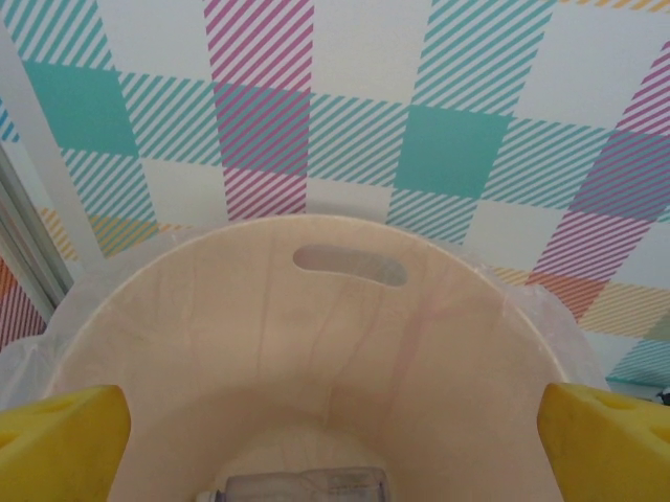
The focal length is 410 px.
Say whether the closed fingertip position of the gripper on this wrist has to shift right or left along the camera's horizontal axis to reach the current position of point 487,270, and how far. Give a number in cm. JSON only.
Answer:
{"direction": "right", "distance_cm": 10.2}

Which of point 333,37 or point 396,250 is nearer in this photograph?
point 396,250

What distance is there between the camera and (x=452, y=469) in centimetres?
32.1

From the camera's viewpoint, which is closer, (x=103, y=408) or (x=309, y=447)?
(x=103, y=408)

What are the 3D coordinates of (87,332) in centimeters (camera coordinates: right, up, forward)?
(-12.5, -4.1, 21.1)

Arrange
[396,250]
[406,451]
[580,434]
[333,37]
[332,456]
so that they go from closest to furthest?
[580,434] < [396,250] < [333,37] < [406,451] < [332,456]

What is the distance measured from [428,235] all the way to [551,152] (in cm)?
14.2

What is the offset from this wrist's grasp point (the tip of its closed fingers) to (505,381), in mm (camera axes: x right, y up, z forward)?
(110, -46, 165)

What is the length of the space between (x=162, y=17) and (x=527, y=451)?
40.7cm

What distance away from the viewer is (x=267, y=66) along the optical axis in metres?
0.346

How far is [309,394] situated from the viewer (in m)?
0.425

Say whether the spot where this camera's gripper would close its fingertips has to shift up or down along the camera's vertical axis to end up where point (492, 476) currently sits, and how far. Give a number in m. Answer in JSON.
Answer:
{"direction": "down", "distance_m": 0.116}

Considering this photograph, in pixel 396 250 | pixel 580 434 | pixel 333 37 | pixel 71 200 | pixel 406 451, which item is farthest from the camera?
pixel 71 200

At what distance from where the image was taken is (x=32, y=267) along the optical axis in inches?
20.37

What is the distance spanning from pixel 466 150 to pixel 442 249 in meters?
0.142

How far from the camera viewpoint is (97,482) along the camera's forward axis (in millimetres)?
83

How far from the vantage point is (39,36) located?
0.349 metres

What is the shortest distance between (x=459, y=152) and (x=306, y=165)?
0.146m

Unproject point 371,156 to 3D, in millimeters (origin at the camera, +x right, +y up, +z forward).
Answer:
(40, 92, 392)

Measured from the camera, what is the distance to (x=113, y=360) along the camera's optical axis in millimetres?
232

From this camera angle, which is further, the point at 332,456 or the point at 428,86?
the point at 332,456

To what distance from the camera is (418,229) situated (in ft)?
1.461

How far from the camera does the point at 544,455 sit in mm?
226

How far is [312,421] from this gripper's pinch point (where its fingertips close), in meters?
0.384

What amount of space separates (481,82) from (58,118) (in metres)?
0.397

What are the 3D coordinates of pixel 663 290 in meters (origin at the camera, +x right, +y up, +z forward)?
(0.380, -0.043, 0.463)

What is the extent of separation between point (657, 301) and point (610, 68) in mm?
304
